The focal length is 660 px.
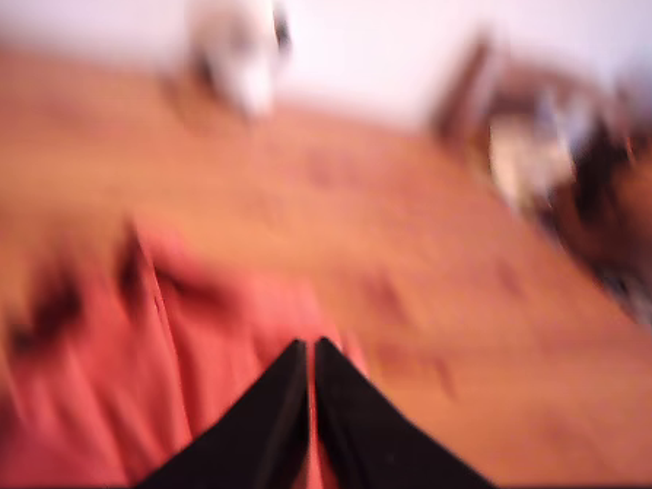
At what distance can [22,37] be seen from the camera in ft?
2.20

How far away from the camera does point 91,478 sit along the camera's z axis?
30.7 centimetres

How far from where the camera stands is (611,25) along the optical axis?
1.10 metres

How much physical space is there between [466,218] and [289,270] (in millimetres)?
320

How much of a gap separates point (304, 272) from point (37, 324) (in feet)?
0.73

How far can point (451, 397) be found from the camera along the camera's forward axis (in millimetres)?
485

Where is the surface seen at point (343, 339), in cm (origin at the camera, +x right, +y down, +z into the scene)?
(1.3, 6.9, 48.5)

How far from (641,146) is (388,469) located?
99.2 centimetres

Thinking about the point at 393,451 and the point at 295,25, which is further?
the point at 295,25

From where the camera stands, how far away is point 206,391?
14.71 inches

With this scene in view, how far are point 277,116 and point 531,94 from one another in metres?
0.51

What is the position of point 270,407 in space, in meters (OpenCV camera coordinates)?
(-0.008, 0.025, 0.101)

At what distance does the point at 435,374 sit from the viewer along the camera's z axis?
0.50 m

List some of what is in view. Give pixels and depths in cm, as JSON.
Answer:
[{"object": "underwear", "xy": [139, 390], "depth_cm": 35.4}]

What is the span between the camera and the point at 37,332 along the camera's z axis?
363 millimetres

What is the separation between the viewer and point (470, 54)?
102.0 cm

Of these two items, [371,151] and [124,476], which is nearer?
[124,476]

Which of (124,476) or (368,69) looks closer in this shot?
(124,476)
